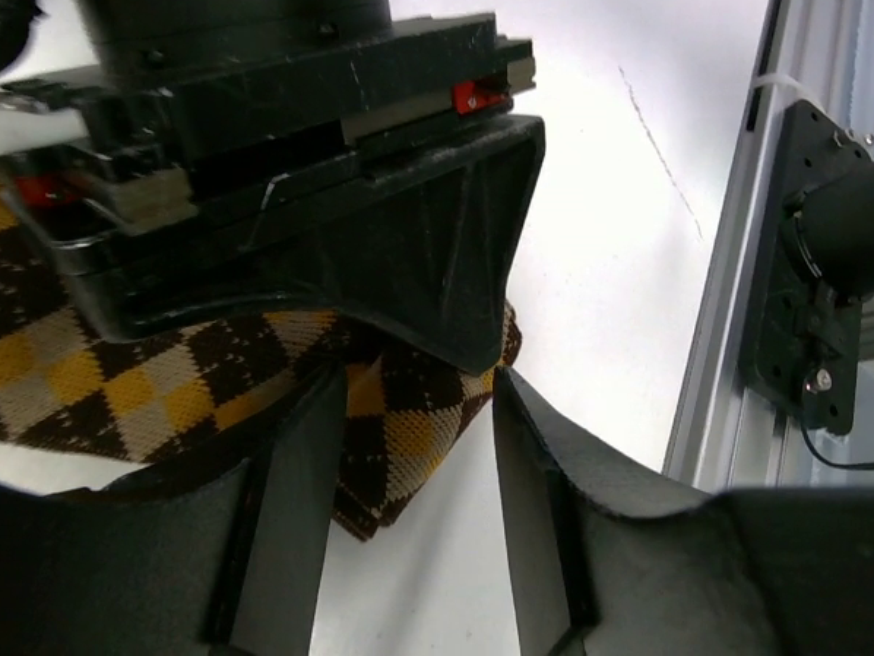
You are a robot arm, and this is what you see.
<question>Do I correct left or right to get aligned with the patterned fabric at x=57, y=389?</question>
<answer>left</answer>
